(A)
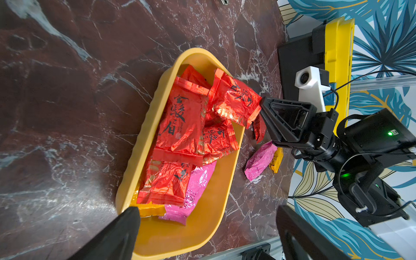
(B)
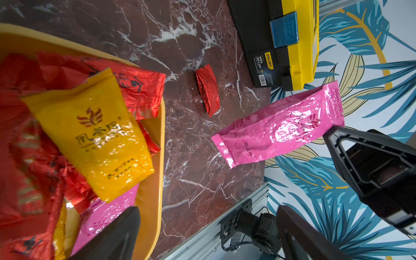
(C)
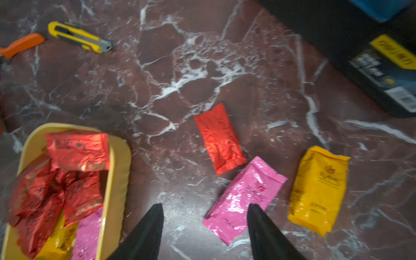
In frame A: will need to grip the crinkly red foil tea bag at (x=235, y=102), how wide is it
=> 5.7 cm
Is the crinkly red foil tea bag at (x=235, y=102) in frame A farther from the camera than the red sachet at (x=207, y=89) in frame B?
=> no
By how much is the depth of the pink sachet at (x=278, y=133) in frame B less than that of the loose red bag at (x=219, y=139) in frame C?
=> 7.8 cm
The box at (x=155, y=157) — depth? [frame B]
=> 19.9 cm
